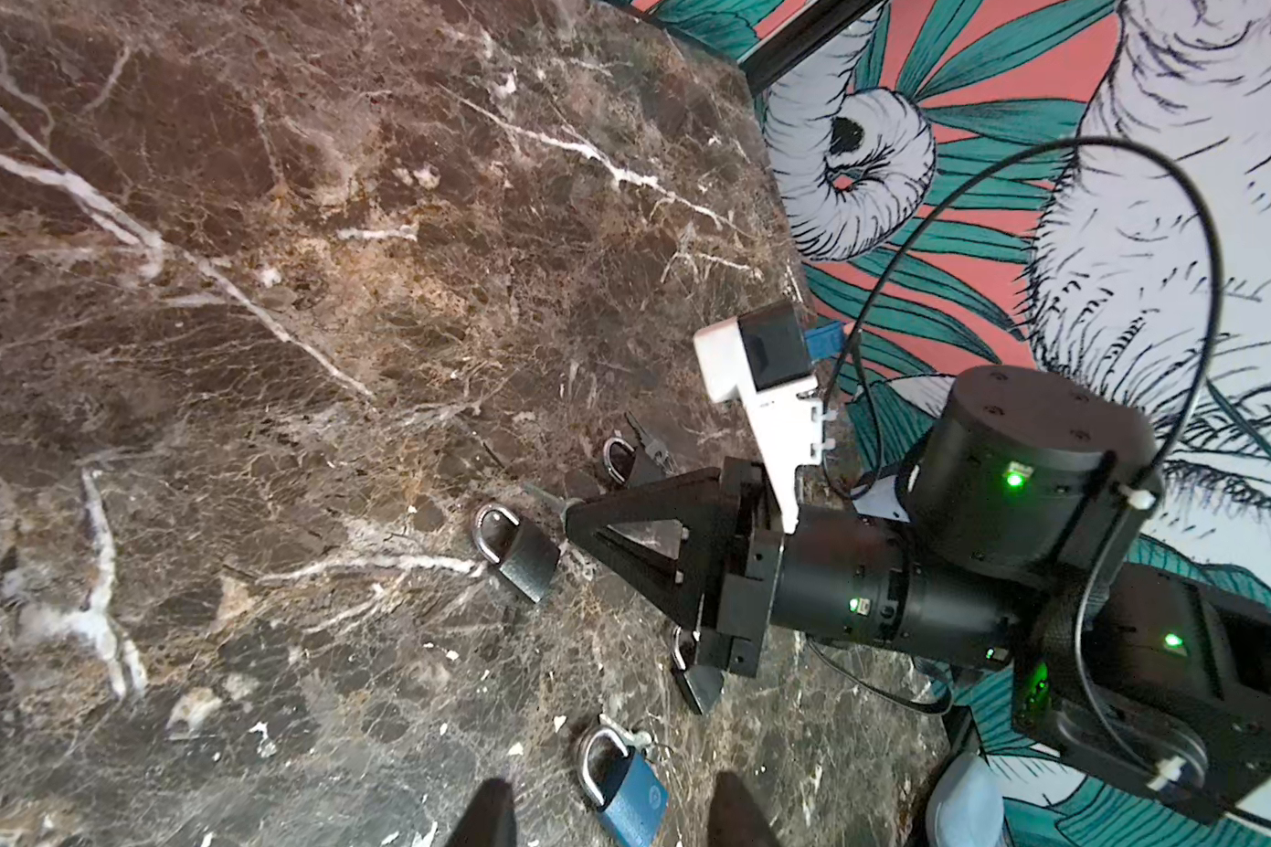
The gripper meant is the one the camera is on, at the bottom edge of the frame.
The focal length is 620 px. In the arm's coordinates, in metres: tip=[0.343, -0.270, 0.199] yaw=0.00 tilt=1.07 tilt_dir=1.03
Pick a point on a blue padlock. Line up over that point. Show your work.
Blue padlock: at (630, 799)
Where the gripper would land: (241, 763)
Offset right in the image ≈ 0.182 m
Offset up in the image ≈ -0.024 m
Image right, in the arm's axes = (cos(yaw), sin(yaw)) = (cos(0.00), sin(0.00)) = (1.000, 0.000)
Image up, in the arm's axes = (-sin(yaw), cos(yaw)) = (0.000, 1.000)
Move = offset right × image right + offset up × image up = 0.182 × (1.000, 0.000) + (-0.024) × (0.000, 1.000) = (0.182, -0.024) m
Goal = tip + move = (0.343, -0.270) + (0.182, -0.024) = (0.525, -0.294) m
Distance to move = √(0.182² + (-0.024)²) = 0.184 m
Lined up before the move (within 0.02 m)? 0.184 ≥ 0.02, so no
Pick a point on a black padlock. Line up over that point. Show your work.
Black padlock: at (526, 563)
Where the gripper would land: (241, 763)
Offset right in the image ≈ 0.109 m
Offset up in the image ≈ 0.080 m
Image right, in the arm's axes = (cos(yaw), sin(yaw)) = (cos(0.00), sin(0.00)) = (1.000, 0.000)
Image up, in the arm's axes = (-sin(yaw), cos(yaw)) = (0.000, 1.000)
Move = offset right × image right + offset up × image up = 0.109 × (1.000, 0.000) + 0.080 × (0.000, 1.000) = (0.109, 0.080) m
Goal = tip + move = (0.343, -0.270) + (0.109, 0.080) = (0.452, -0.190) m
Distance to move = √(0.109² + 0.080²) = 0.135 m
Lined up before the move (within 0.02 m)? 0.135 ≥ 0.02, so no
